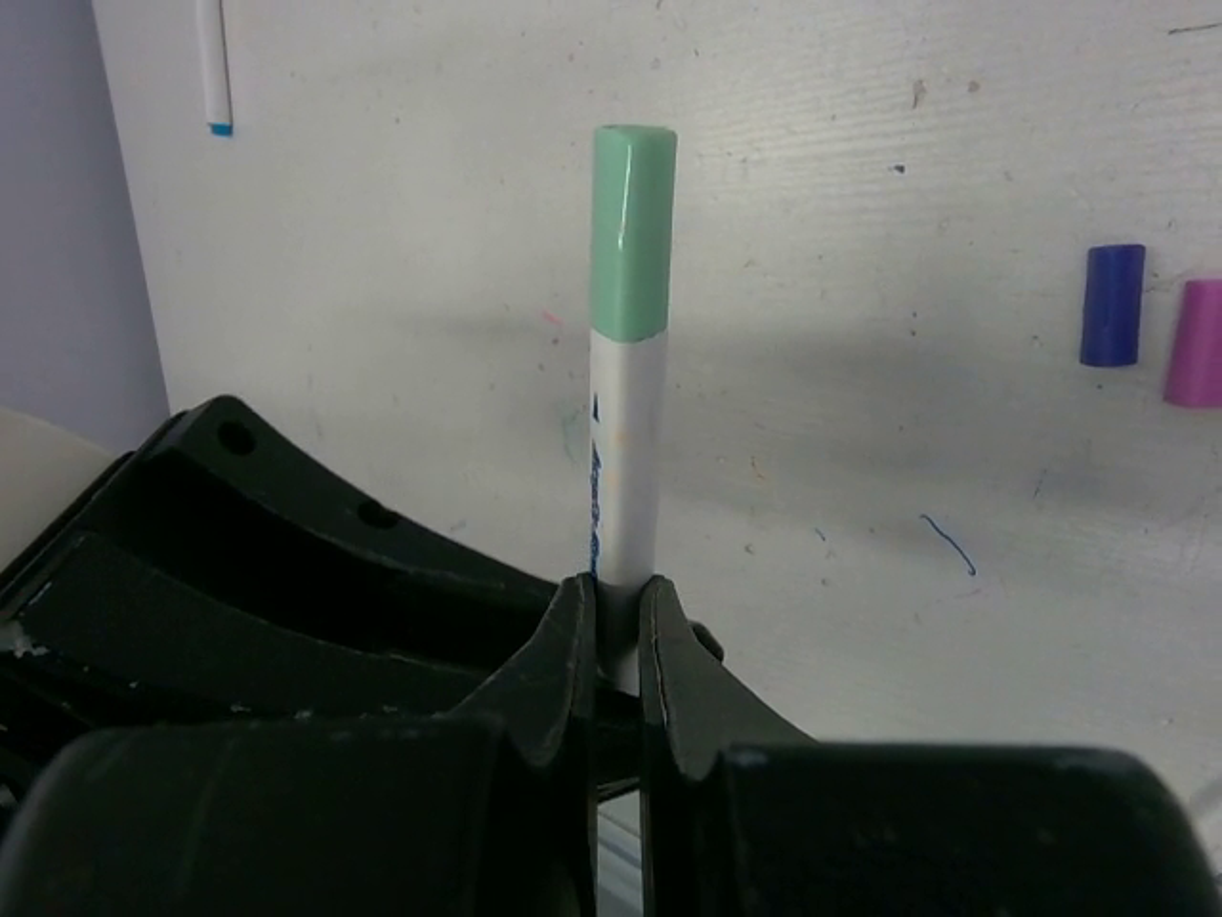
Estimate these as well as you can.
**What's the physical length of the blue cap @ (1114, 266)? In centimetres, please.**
That's around 3 cm.

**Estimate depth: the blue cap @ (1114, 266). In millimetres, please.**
185 mm.

